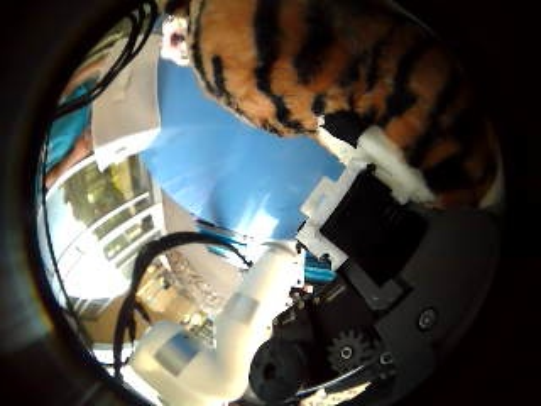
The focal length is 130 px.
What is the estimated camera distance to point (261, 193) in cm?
17.8

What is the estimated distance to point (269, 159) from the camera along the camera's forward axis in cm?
15.1

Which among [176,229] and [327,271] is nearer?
[327,271]

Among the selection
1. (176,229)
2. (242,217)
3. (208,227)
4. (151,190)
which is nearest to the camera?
(242,217)

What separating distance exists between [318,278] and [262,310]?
16.7cm

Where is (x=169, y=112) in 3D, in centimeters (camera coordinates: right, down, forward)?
(-19.8, -17.4, 18.0)

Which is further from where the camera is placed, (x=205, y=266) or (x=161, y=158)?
(x=205, y=266)

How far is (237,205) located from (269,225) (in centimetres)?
6.3

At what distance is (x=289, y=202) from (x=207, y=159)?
149 mm

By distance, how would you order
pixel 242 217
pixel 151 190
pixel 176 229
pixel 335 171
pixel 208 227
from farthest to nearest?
1. pixel 176 229
2. pixel 151 190
3. pixel 208 227
4. pixel 242 217
5. pixel 335 171

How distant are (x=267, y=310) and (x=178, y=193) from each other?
322 millimetres

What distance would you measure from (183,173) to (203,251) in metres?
2.401

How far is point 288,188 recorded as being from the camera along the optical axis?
158 millimetres

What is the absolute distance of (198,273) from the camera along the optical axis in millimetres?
3174

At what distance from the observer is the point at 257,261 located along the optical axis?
24.9 centimetres

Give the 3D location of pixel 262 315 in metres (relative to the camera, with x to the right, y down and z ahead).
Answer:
(-0.009, 0.185, 0.157)

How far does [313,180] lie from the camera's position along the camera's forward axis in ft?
0.458

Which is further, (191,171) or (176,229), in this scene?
(176,229)

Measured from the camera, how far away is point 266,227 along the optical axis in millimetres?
205

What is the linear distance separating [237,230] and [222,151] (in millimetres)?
148

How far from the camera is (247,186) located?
0.599 ft

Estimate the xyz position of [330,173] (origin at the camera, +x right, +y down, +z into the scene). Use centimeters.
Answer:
(6.7, -2.8, 12.9)

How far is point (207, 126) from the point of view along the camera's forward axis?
0.163m
